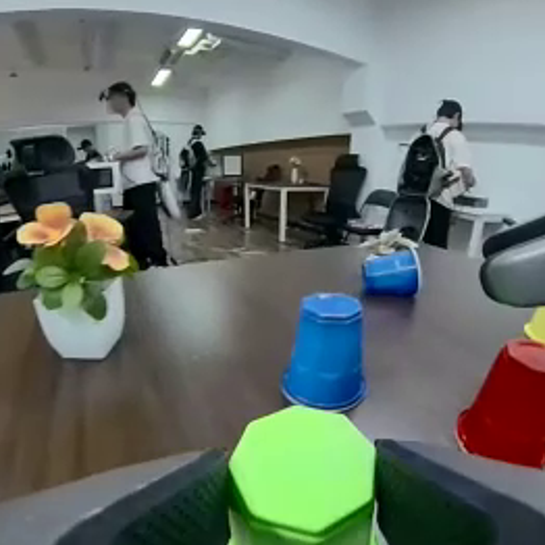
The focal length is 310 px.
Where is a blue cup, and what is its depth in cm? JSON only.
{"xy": [325, 375], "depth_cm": 23.0}
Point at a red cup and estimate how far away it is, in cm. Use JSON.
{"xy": [510, 423], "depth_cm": 17.0}
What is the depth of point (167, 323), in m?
0.36
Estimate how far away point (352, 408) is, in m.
0.24
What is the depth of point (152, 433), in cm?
20.2
